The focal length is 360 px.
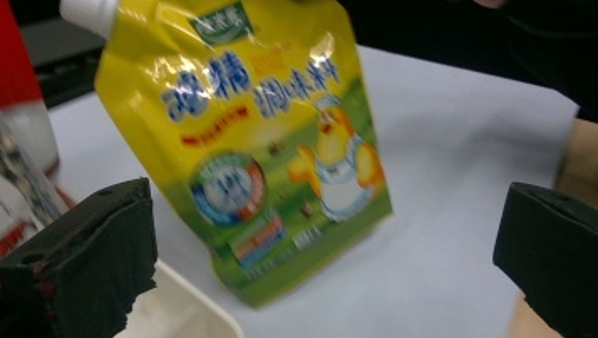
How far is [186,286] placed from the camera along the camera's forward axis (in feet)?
0.591

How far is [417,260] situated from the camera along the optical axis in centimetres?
26.1

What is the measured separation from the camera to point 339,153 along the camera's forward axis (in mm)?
228

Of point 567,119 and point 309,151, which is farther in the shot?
point 567,119

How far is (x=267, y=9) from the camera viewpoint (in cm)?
20.5

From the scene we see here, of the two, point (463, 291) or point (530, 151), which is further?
point (530, 151)

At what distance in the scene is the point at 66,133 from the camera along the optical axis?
389 millimetres

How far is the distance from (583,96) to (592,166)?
12.1 centimetres

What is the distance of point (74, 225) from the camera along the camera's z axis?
0.213 feet

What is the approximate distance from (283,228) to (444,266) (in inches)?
4.80

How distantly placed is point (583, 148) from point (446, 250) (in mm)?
265

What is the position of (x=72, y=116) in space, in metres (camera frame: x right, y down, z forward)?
(-0.262, -0.061, 0.416)

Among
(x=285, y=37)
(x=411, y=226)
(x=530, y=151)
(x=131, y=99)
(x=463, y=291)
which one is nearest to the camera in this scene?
(x=131, y=99)

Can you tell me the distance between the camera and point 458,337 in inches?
8.54

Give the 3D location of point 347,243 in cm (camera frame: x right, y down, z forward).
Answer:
(3.3, 5.2, 25.0)

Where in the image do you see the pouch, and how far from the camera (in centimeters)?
[260,139], 20.6 centimeters

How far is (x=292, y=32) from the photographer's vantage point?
0.211 meters

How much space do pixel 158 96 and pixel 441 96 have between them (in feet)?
1.215
